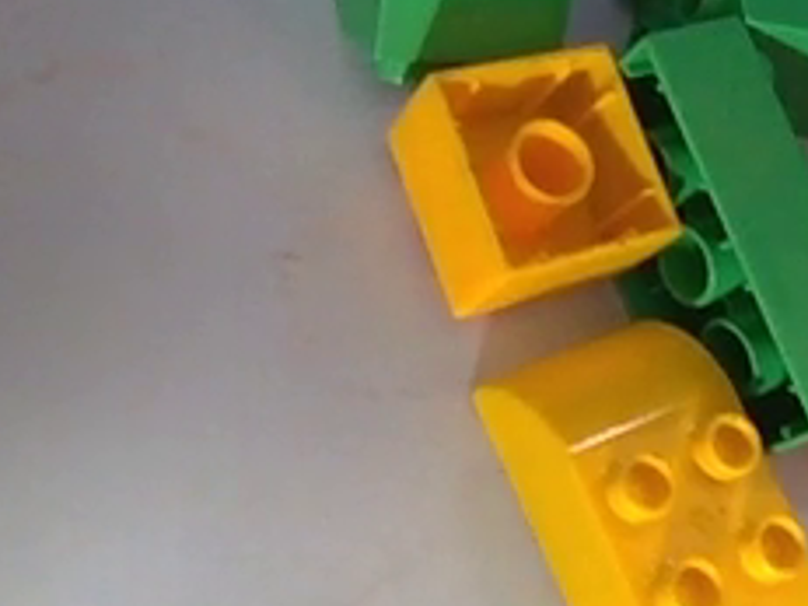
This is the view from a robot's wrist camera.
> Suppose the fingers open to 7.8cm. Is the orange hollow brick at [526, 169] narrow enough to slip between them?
yes
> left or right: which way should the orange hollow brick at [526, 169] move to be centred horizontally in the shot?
left
